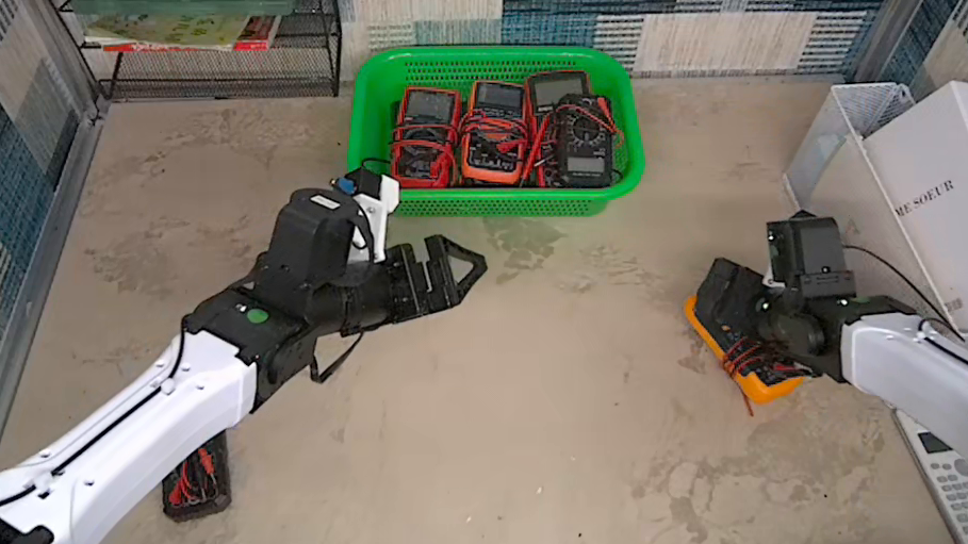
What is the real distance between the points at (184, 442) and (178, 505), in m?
0.352
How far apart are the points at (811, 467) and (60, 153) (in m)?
1.074
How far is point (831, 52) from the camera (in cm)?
124.2
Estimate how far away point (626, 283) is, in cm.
101.5
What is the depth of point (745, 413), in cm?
91.2
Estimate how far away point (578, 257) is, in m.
1.040
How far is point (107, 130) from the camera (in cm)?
119.3
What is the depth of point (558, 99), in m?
1.027
